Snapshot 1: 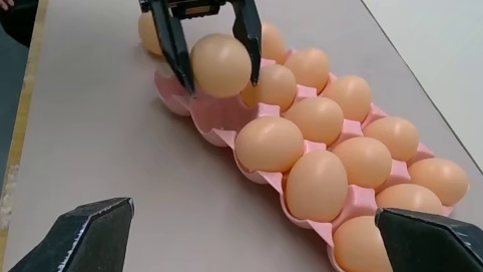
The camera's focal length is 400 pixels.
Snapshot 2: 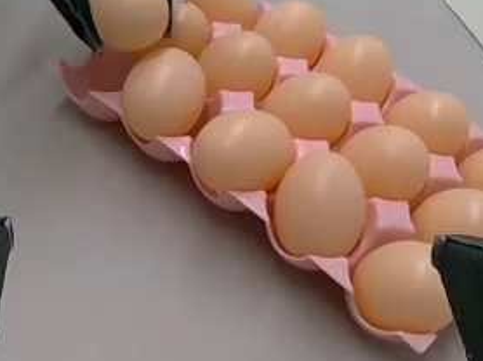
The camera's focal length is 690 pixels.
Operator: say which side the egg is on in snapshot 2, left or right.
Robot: right
